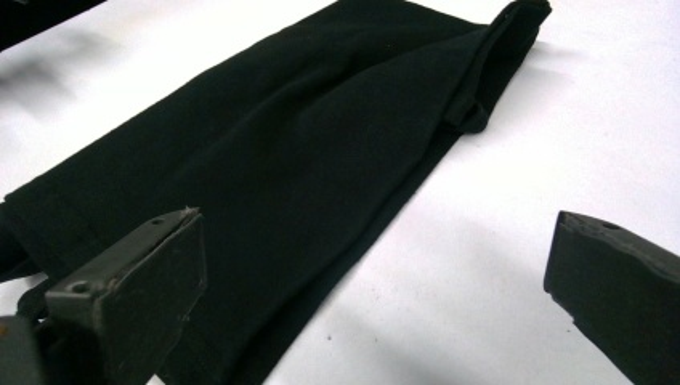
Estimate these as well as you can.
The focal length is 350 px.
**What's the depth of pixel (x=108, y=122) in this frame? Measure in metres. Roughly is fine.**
0.30 m

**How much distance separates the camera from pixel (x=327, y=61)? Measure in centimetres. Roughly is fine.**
24 cm

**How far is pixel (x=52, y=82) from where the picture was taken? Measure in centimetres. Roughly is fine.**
38 cm

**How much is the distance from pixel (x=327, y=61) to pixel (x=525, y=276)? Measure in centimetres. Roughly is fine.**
18 cm

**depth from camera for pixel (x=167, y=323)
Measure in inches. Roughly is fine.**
3 in

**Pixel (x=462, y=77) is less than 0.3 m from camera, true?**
yep

